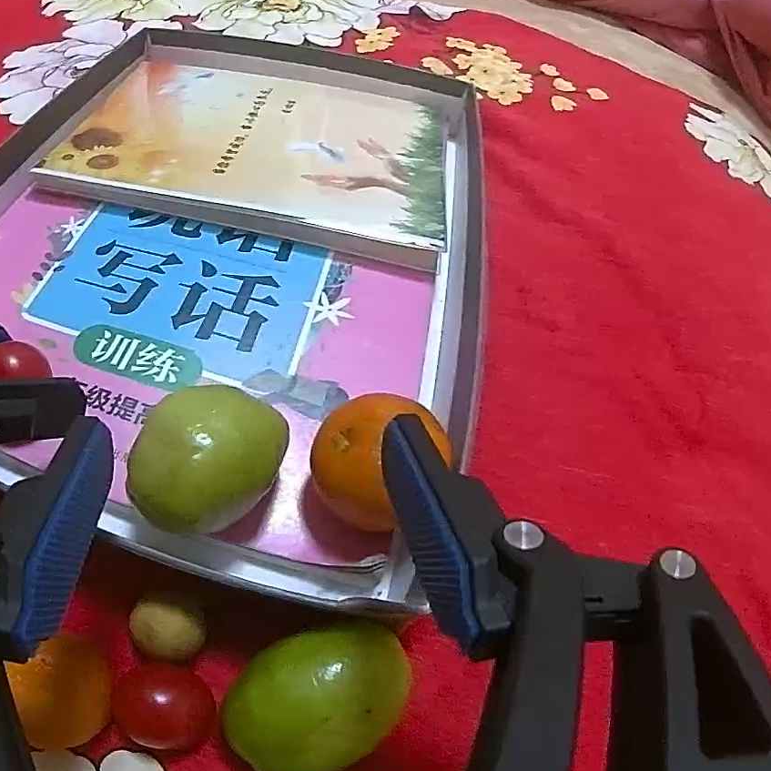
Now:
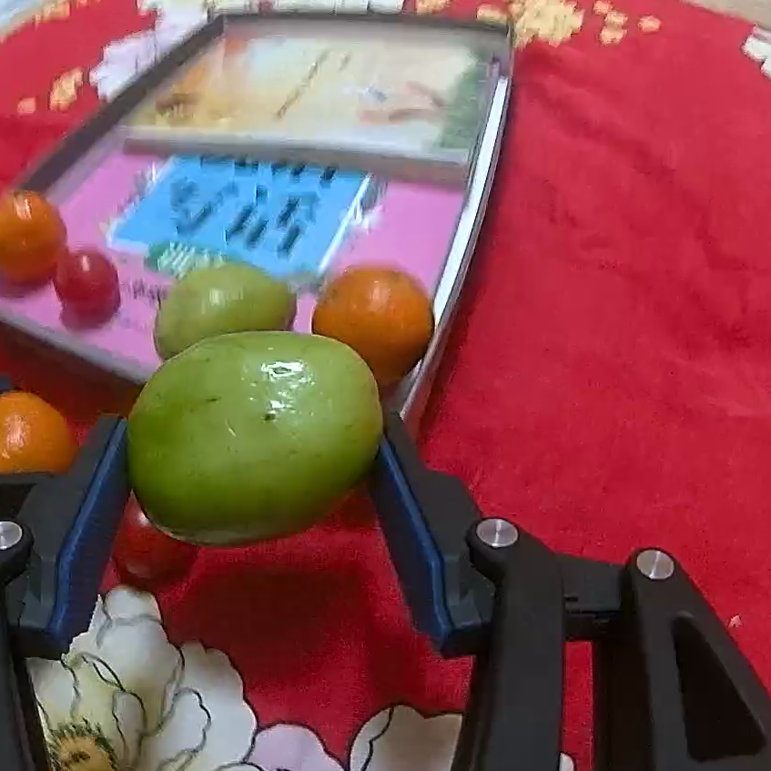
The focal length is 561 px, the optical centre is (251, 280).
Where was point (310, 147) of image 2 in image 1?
[263, 216]
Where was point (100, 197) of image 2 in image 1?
[10, 257]
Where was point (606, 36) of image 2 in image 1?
[557, 105]
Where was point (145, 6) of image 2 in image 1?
[50, 11]
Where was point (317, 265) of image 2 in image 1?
[285, 368]
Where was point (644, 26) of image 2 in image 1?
[593, 96]
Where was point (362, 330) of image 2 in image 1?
hidden
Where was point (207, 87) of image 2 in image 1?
[131, 123]
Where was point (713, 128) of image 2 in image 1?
[665, 217]
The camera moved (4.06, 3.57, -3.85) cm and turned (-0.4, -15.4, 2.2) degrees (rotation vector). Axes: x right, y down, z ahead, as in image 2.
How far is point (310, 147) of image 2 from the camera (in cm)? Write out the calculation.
Match in image 1: (263, 216)
Lens distortion: small
Without the rotation = (263, 216) rotated by (0.4, 15.4, -2.2) degrees = (416, 206)
Parallax in x = 416 − 310 = 106 px
Pixels from centre = 416 − 251 = 165 px
Depth = (focal length × move right − pixels from centre × move ahead) / parallax = (561 × 4.06 − 165 × (-3.85)) / 106 = (2277.66 − (-635.25)) / 106 = 2912.91 / 106 = 27.5 cm
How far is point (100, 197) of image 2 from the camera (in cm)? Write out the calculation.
Match in image 1: (10, 257)
Lens distortion: too large to triangulate
Estimated depth ≈ 30.3 cm
